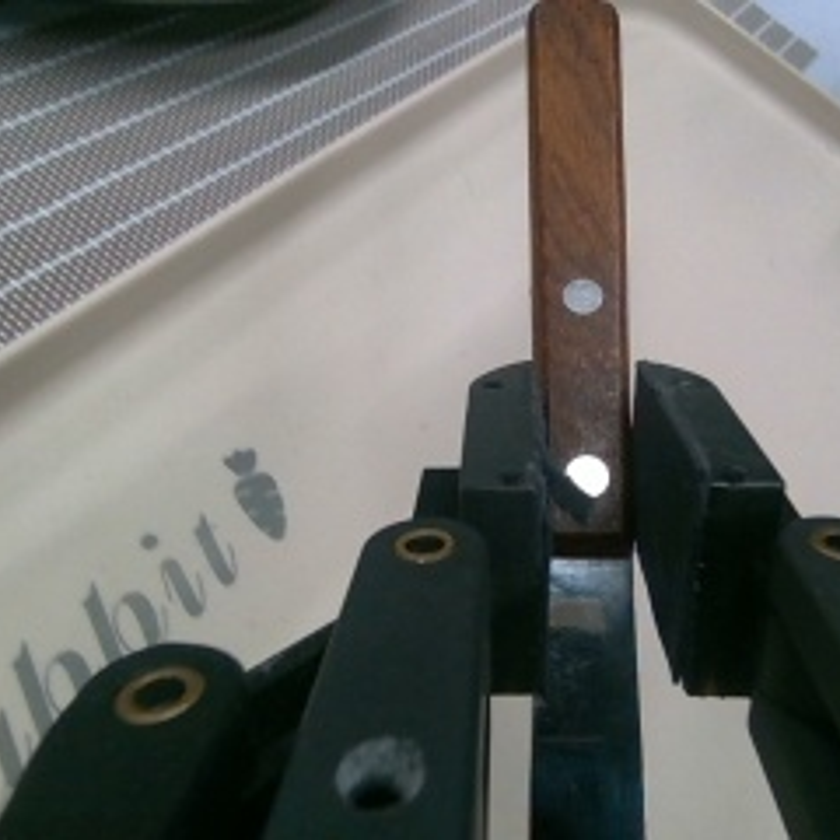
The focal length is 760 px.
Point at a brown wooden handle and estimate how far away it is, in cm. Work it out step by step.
Location: (575, 183)
Edges: (532, 279), (623, 277)
Apparent size = √((623 - 532)² + (279 - 277)²) = 91 px
True size ≈ 1.3 cm
Depth = focal length · true size / apparent size = 760 · 1.3 / 91 = 10.9 cm
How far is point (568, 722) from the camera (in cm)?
8.7
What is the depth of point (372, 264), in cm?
18.9
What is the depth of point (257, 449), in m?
0.156
